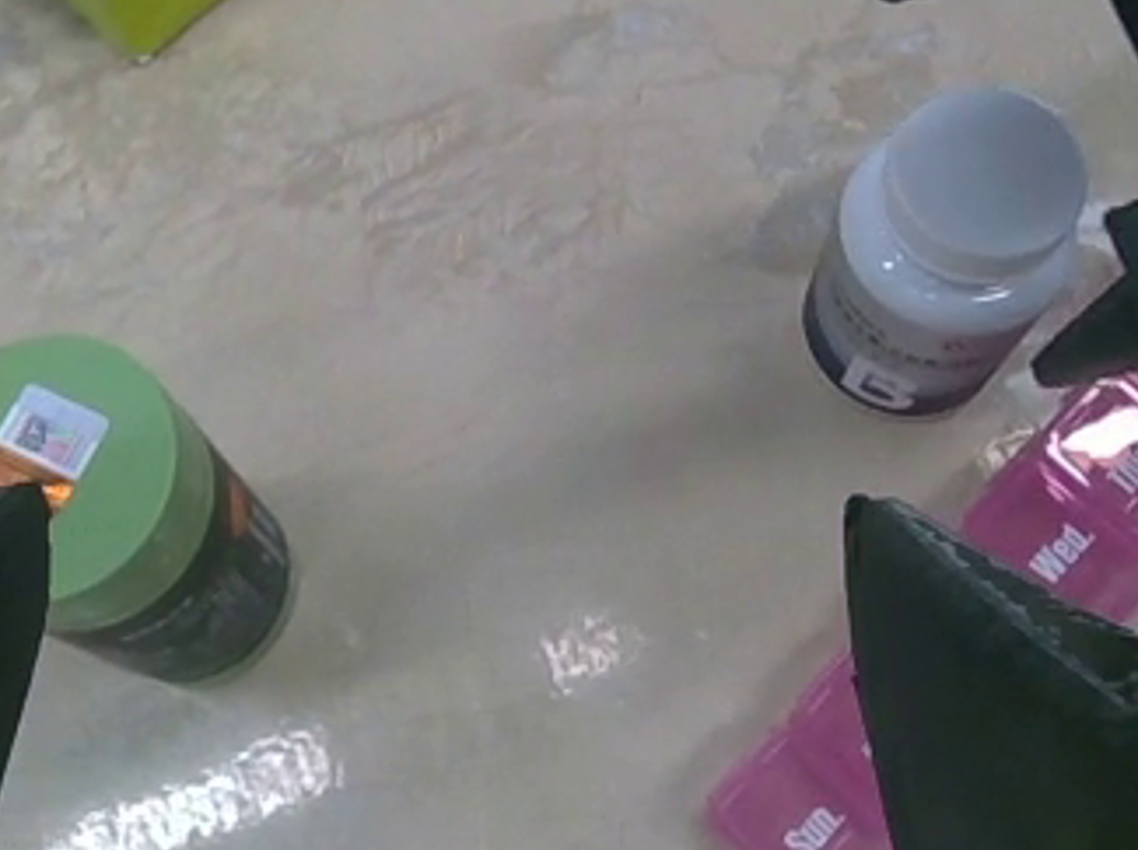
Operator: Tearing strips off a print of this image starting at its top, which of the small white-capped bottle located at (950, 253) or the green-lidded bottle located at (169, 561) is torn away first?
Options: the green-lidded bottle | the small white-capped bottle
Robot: the small white-capped bottle
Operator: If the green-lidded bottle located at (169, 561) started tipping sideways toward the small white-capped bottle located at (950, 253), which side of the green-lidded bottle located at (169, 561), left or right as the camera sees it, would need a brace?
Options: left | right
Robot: right
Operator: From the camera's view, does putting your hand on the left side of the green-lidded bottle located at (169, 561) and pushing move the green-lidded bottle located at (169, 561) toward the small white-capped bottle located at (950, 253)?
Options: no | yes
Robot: yes
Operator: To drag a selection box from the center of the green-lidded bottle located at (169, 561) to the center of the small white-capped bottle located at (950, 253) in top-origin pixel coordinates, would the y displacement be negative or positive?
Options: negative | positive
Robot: negative
